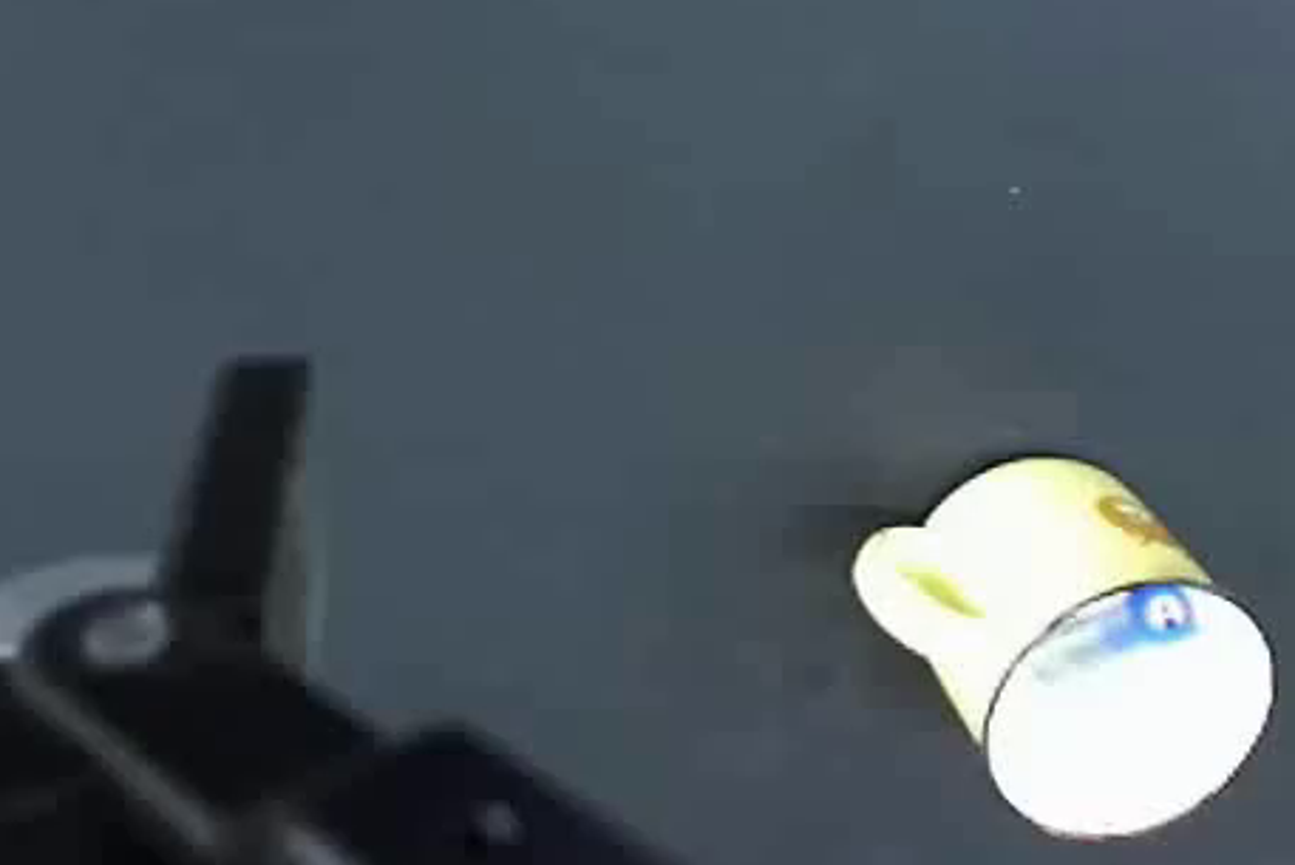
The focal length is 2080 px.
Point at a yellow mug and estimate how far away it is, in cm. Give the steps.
Pixel: (1098, 659)
Opposite edges: (963, 483), (1198, 803)
Span in pixels = √((1198 − 963)² + (803 − 483)²) = 397 px
True span ≈ 12.2 cm
Distance from the camera = focal length × true span / span in pixels = 2080 × 12.2 / 397 = 63.9 cm
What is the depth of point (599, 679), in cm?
70.7
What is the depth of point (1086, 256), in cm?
67.1
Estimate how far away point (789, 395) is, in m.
0.673
